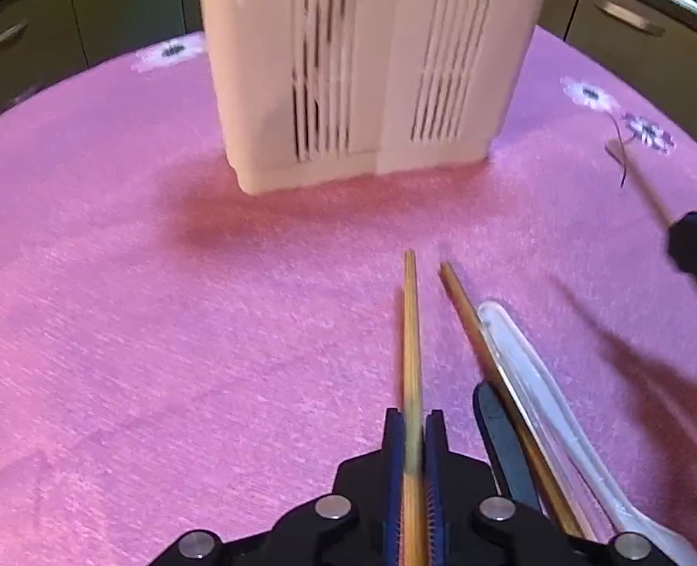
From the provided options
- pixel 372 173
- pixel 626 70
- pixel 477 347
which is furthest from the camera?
pixel 626 70

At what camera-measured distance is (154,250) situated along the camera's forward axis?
0.599 feet

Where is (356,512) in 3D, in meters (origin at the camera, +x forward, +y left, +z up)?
(0.076, -0.001, -0.044)

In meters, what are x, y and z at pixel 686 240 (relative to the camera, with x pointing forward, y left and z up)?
(0.108, -0.107, 0.016)

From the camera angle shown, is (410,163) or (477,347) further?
(410,163)

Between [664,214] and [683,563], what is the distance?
198mm

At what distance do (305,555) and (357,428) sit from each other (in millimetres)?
73

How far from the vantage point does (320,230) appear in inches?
7.45

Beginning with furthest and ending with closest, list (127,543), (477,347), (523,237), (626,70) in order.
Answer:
(626,70) → (523,237) → (477,347) → (127,543)

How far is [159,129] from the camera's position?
0.794 feet

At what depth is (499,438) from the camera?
0.434 ft

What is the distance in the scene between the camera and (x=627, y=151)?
245 millimetres

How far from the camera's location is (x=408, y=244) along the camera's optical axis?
0.607ft

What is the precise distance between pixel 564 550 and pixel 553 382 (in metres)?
0.10

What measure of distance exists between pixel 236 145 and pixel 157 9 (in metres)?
1.52

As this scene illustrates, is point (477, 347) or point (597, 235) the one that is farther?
point (597, 235)

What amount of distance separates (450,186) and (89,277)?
0.586 feet

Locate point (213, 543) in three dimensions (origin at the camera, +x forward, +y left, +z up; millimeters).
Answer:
(67, 27, -47)

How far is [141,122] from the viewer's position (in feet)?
0.82

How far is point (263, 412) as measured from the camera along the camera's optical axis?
0.460 feet

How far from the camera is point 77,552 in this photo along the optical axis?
4.17 inches

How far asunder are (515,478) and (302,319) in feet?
0.31

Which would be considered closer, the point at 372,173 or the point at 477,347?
the point at 477,347
